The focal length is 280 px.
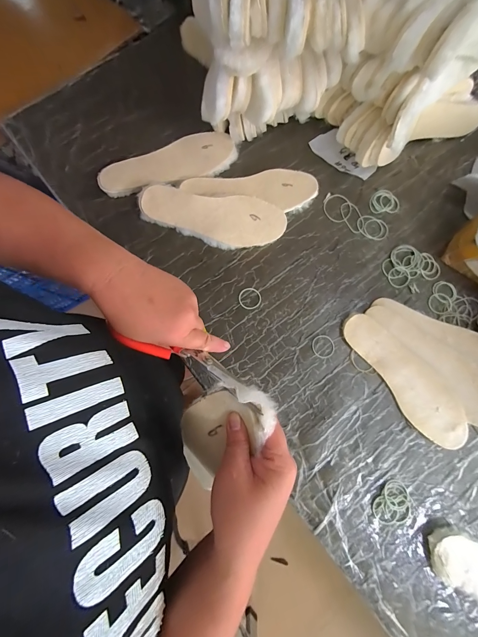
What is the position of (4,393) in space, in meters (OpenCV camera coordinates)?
(-0.149, 0.047, 0.191)

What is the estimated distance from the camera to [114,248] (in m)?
0.276

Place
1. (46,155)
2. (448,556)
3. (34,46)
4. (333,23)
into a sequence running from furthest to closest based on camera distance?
1. (34,46)
2. (46,155)
3. (448,556)
4. (333,23)

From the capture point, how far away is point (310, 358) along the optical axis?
0.526 meters

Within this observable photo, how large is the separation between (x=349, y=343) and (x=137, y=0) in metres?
0.950

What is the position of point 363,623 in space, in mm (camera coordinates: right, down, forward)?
(453, 1096, 1096)

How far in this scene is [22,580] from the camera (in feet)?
0.562

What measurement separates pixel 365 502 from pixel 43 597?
468mm

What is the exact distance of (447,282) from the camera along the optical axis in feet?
1.778

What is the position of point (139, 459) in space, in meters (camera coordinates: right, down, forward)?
(-0.082, 0.116, 0.249)

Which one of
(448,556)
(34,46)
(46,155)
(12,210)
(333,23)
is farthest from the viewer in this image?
(34,46)

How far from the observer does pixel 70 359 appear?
230 mm

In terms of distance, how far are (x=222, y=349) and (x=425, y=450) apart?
42.5 cm

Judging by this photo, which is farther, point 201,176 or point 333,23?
point 201,176

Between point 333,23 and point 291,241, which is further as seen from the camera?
point 291,241

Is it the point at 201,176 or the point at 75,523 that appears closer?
the point at 75,523

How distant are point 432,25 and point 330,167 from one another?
0.262 meters

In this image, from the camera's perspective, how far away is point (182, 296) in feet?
0.935

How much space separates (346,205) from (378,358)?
31.8 cm

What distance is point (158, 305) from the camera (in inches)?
10.65

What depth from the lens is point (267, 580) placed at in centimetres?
127.8

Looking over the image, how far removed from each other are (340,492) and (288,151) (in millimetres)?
662

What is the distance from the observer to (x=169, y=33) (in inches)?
23.98
